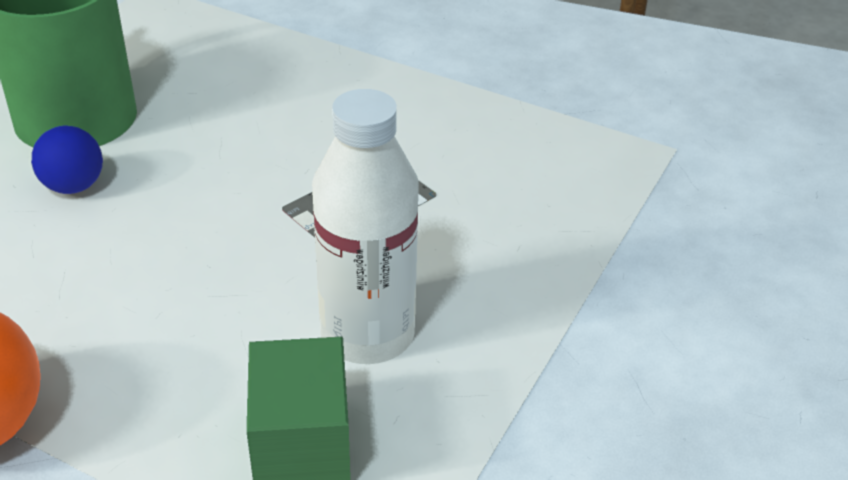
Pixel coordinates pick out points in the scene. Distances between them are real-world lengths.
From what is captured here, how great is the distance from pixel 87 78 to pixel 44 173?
0.235 ft

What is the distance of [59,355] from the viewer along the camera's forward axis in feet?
1.899

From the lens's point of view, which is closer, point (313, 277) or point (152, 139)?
point (313, 277)

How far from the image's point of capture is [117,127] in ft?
2.378

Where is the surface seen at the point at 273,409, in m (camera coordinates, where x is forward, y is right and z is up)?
(0.492, -0.069, -0.078)

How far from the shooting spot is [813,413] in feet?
1.846

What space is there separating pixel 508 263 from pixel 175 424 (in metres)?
0.217

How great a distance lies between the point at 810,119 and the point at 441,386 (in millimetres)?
371

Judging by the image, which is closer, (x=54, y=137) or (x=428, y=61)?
(x=54, y=137)

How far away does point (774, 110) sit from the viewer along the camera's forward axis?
0.776m

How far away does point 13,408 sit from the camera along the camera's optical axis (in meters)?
0.504

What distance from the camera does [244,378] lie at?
570mm

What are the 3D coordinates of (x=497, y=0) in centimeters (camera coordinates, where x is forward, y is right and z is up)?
(88.8, 6.1, 19.8)

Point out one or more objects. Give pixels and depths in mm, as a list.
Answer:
- block [298, 410]: 492 mm
- bottle [366, 231]: 517 mm

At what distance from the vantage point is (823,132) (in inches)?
29.77

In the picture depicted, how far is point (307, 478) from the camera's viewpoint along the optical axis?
0.511 metres

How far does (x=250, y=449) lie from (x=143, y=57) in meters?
0.413

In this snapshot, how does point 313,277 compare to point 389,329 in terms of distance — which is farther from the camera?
point 313,277
